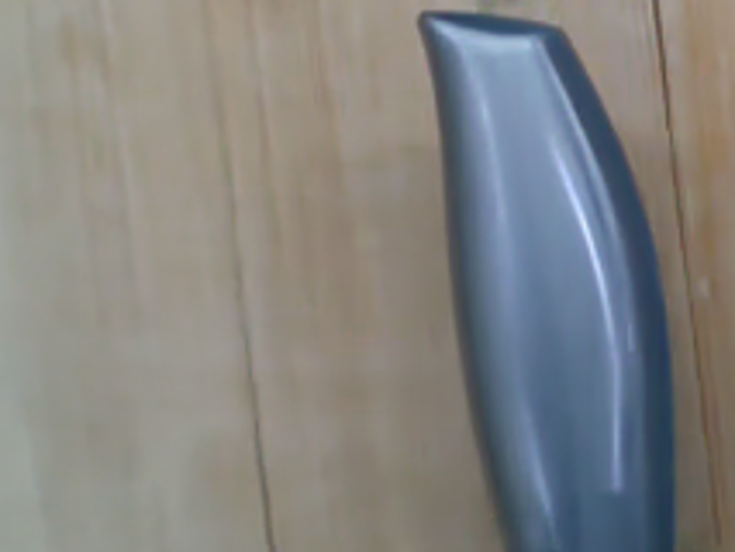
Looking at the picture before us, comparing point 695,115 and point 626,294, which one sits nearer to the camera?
point 626,294

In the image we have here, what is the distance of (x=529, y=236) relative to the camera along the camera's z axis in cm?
16.6

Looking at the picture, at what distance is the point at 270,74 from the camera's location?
0.282 m

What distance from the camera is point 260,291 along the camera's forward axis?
287mm

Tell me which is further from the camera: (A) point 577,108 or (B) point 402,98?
(B) point 402,98

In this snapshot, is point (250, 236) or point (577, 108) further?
point (250, 236)

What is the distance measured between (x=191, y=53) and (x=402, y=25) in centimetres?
3.8

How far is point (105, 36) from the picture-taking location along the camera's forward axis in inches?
11.27

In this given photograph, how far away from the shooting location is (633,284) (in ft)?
0.542

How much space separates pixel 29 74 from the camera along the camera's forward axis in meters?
0.289

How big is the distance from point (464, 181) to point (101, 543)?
151 mm

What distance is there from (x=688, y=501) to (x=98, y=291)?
4.42 inches

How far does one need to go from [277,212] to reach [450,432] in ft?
0.165

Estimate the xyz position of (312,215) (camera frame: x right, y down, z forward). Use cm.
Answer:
(-1.0, -1.1, 28.4)

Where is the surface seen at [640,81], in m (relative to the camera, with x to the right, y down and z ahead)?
(0.048, -0.034, 0.272)

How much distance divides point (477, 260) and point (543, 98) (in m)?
0.019

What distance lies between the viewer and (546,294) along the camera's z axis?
0.538 ft

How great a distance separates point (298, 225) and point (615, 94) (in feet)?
0.202

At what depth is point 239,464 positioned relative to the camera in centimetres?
29.1

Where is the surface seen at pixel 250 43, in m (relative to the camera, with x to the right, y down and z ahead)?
(-0.021, -0.041, 0.282)

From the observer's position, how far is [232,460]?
0.956 feet
